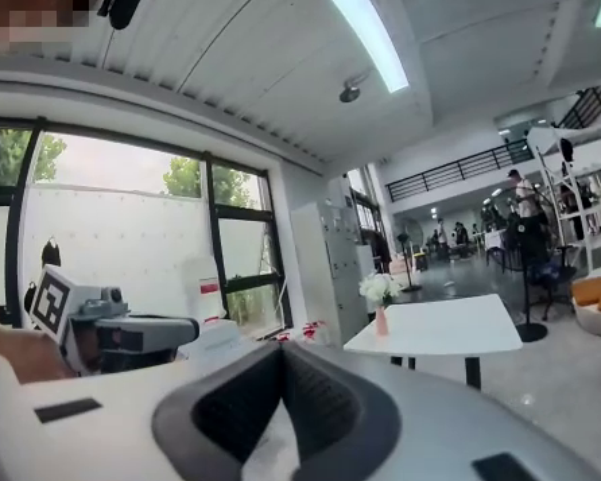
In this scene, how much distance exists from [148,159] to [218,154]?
808 mm

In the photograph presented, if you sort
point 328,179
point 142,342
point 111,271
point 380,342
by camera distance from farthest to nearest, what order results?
1. point 328,179
2. point 111,271
3. point 380,342
4. point 142,342

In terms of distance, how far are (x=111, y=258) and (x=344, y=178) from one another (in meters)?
4.350

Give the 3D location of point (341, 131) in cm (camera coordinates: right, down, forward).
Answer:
(61.2, -157.3, 272.1)

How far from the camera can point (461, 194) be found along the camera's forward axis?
402.1cm

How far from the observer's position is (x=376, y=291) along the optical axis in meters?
0.821

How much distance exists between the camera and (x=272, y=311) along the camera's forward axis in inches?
100.12

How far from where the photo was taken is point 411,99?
84.51 inches

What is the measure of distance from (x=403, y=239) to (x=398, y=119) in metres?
2.235

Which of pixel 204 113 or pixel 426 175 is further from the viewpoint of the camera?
pixel 426 175

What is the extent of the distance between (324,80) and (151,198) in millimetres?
2052

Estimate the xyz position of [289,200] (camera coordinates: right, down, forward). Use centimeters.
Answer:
(-14.7, -53.6, 265.0)

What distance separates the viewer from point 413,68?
4.923 feet

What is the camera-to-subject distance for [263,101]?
1.902 meters

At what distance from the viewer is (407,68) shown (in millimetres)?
1557

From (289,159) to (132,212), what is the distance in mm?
2152

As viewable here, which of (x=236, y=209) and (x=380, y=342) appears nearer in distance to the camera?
(x=380, y=342)

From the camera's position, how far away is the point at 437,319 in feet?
2.965

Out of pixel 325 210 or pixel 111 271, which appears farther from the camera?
pixel 325 210

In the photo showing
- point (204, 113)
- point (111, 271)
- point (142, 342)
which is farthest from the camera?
point (204, 113)

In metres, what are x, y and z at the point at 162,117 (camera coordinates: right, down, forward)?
(-1.230, -1.122, 1.429)

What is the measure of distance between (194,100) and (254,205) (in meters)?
1.425

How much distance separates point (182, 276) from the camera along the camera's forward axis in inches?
48.53
